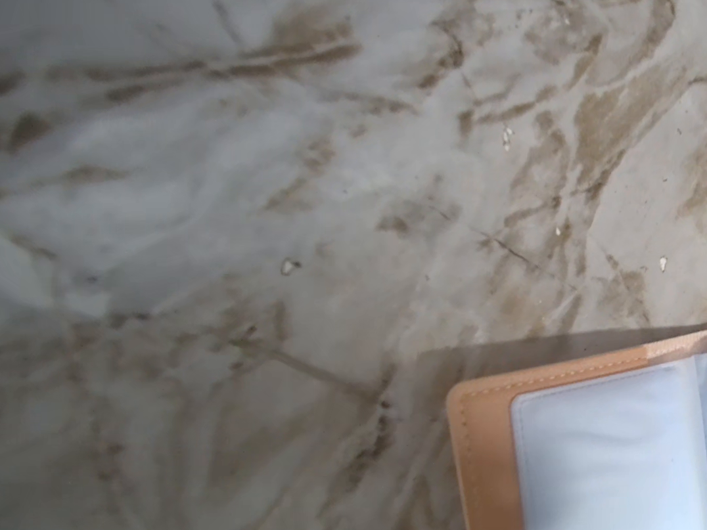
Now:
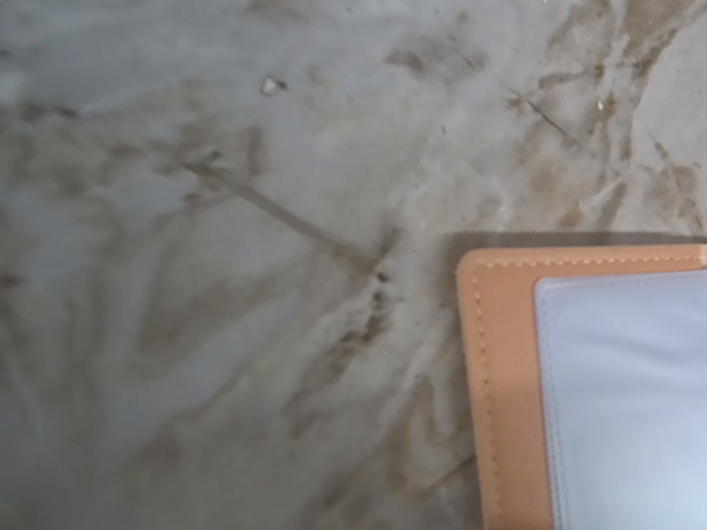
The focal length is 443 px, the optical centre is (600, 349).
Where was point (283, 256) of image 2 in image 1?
[308, 400]
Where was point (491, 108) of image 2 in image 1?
[465, 251]
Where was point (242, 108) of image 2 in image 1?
[268, 289]
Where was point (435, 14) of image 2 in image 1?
[415, 180]
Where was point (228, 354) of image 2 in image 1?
[274, 480]
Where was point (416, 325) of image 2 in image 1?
[413, 438]
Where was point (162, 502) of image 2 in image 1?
out of view
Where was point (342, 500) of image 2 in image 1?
out of view
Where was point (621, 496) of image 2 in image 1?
out of view
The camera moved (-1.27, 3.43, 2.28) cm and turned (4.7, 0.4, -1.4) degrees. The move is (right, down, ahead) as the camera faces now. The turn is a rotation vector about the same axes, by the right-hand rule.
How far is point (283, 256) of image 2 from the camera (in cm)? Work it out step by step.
In image 1: (308, 400)
Lens distortion: small
Without the rotation = (308, 400) rotated by (-4.7, -0.4, 1.4) degrees = (298, 430)
Shift in y = 430 - 256 = 174 px
Pixels from centre = 430 - 349 = 81 px
Depth = (focal length * move down - pixels from centre * move ahead) / shift = (443 * 3.43 - 81 * 2.28) / 174 = (1519.49 - 184.68) / 174 = 1334.81 / 174 = 7.7 cm
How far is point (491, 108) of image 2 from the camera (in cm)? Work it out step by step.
In image 1: (465, 251)
Lens distortion: small, but non-square pixels can throw off triangulation
Depth by eye ~ 9.8 cm
